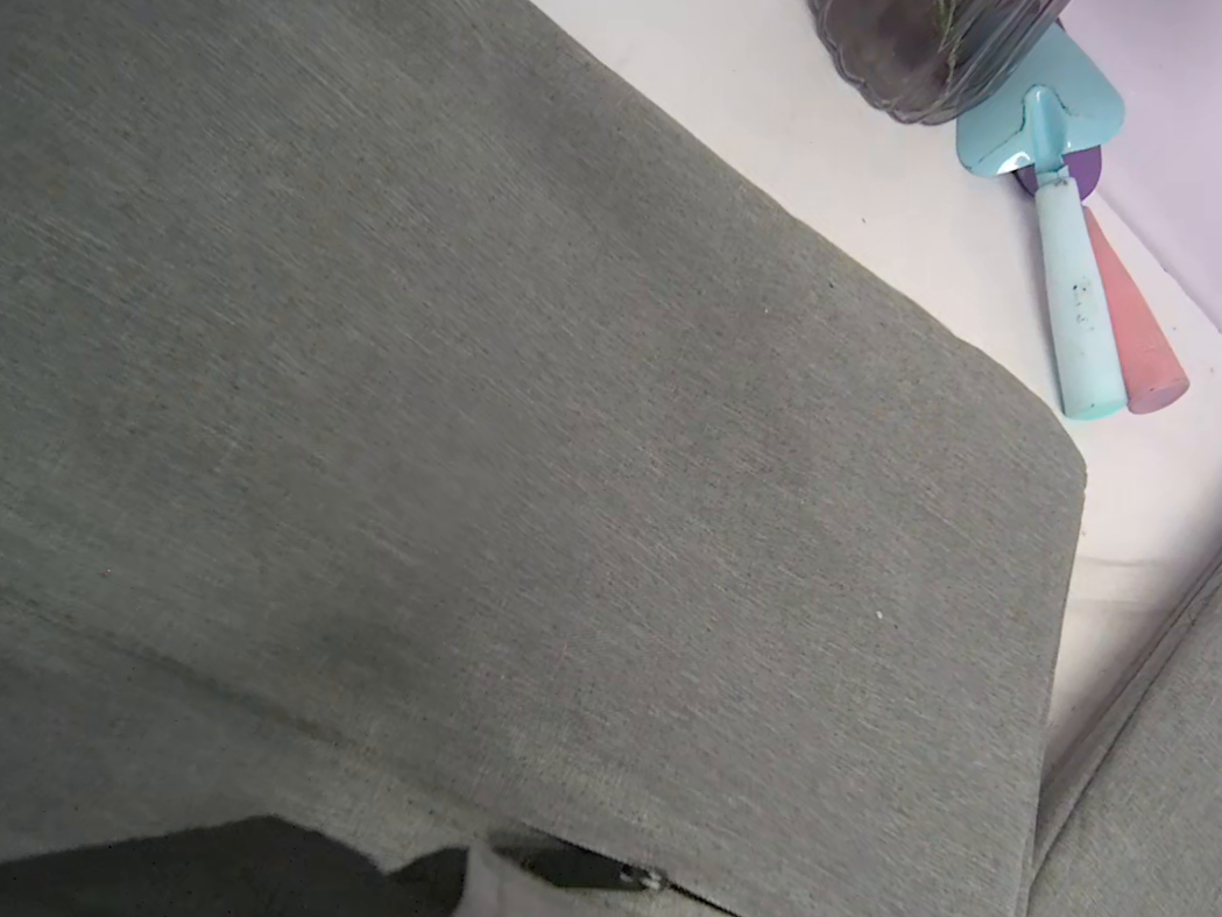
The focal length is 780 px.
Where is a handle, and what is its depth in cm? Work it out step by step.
Location: (1089, 375)
Opposite edges: (1048, 171), (1097, 417)
Span in pixels = √((1097 − 1048)² + (417 − 171)²) = 251 px
Actual span ≈ 11.2 cm
Depth = focal length × actual span / span in pixels = 780 × 11.2 / 251 = 34.8 cm
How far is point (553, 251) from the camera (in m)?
0.23
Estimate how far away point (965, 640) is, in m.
0.27
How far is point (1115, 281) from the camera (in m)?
0.38
